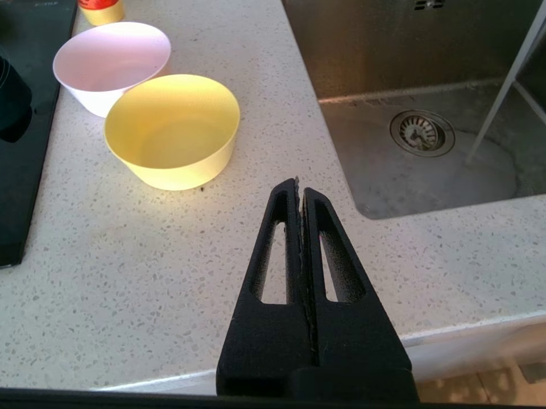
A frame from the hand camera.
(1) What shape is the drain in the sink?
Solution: The drain is round.
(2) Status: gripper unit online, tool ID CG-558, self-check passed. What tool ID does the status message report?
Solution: CG-558
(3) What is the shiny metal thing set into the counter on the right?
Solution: A sink
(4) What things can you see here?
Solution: I can see a yellow bowl, a pale pink bowl, part of a red and yellow object, a black flat surface with a dark object on it, a speckled countertop, a metal sink with a drain, and a black gripper.
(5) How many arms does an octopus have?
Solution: An octopus has eight arms.
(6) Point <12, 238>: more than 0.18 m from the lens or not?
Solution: yes
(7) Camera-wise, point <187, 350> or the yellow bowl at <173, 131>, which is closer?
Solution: point <187, 350>
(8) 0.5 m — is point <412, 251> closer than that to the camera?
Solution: yes
